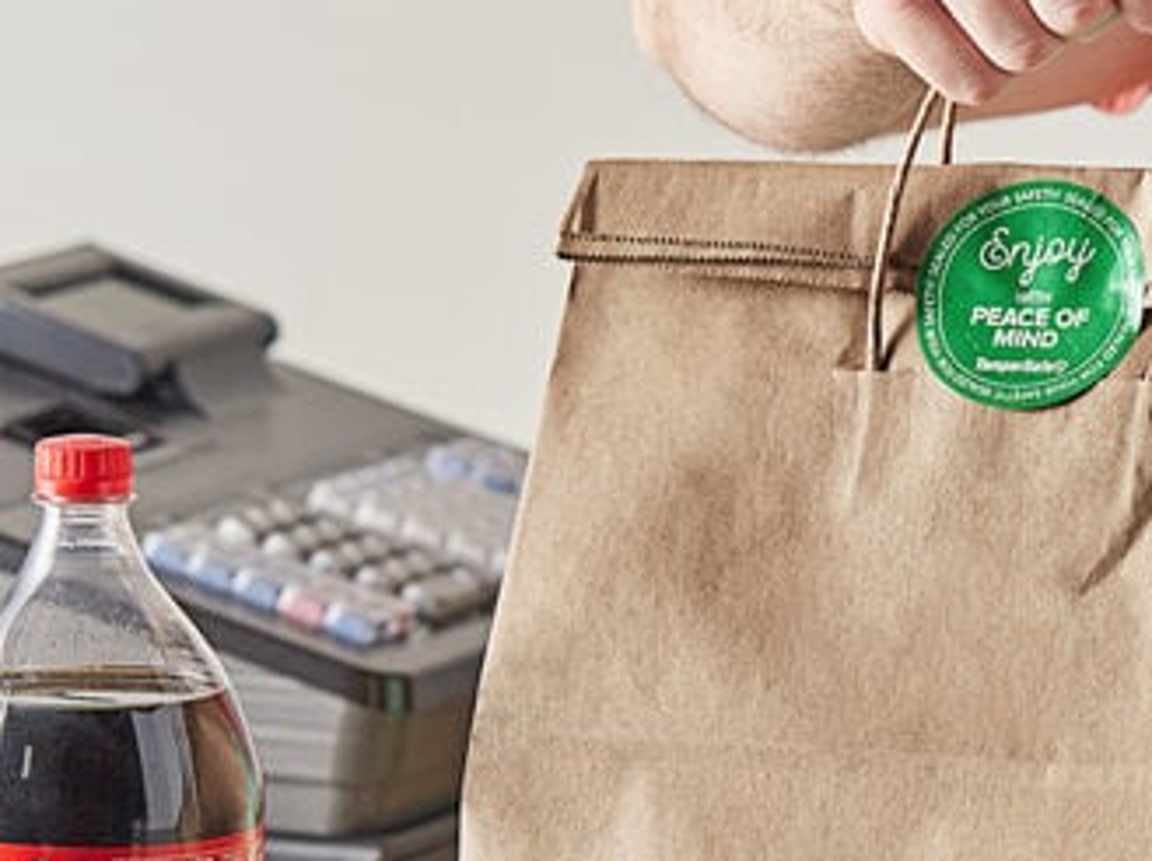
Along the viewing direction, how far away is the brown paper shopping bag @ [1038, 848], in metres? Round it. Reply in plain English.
Looking through the camera, the brown paper shopping bag @ [1038, 848] is about 1.77 metres away.
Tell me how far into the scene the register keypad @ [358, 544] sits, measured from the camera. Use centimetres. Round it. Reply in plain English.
Measured from the camera, the register keypad @ [358, 544] is 280 centimetres away.
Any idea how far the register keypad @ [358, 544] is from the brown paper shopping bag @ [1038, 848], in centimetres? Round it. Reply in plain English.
Taking depth into account, the register keypad @ [358, 544] and the brown paper shopping bag @ [1038, 848] are 108 centimetres apart.
